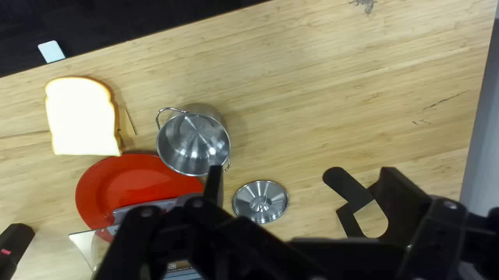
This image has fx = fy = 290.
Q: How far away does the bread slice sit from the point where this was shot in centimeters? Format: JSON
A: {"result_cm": 46.2}
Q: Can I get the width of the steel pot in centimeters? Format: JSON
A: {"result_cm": 12.2}
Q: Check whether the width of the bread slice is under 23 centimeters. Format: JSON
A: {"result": true}
